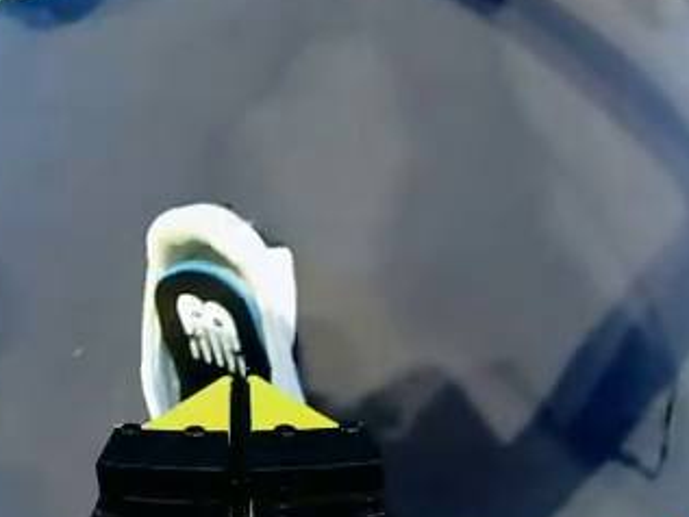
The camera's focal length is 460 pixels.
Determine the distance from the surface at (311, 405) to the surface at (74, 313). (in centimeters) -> My estimate is 19.1 centimeters.
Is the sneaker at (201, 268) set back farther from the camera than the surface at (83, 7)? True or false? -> False.
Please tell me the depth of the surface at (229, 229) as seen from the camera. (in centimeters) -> Depth: 22.1 centimeters.
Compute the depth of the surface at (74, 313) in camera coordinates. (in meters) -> I'd say 0.307 meters.
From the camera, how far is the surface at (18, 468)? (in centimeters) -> About 27.4 centimeters.
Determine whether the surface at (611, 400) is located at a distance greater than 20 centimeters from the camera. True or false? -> True.
